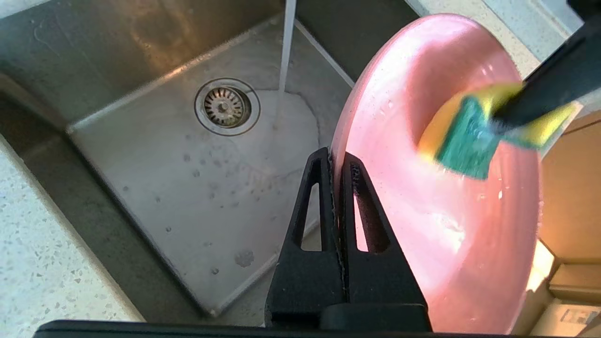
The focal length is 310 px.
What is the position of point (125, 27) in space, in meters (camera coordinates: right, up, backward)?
(-0.243, 0.197, -0.425)

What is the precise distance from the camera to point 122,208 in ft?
1.558

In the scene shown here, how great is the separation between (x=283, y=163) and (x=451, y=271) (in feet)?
1.267

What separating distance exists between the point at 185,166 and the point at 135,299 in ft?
0.906

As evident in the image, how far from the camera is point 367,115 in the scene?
0.155 metres

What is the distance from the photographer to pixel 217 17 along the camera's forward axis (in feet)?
1.757

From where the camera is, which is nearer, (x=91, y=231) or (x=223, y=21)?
(x=91, y=231)

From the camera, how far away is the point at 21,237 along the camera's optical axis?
252 millimetres

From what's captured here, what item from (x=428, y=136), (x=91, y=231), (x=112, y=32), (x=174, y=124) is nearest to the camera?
(x=428, y=136)

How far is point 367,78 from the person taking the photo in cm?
13.3

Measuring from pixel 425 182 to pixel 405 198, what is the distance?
1.9 centimetres

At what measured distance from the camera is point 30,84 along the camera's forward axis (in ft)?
1.288

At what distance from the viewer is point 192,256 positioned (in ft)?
1.559

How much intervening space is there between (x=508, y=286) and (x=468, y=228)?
41mm

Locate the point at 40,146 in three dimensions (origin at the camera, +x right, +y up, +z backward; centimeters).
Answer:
(-29.6, 2.6, -34.9)

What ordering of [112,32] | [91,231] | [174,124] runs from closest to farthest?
1. [91,231]
2. [112,32]
3. [174,124]

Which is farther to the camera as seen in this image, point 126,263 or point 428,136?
point 126,263

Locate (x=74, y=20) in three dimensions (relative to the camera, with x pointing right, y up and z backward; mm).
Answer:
(-273, 179, -372)

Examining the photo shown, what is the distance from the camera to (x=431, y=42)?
0.161m

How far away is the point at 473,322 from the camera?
0.183m

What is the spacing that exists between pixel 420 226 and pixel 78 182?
394 millimetres

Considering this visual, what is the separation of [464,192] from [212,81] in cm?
49.4

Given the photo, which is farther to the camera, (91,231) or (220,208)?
(220,208)
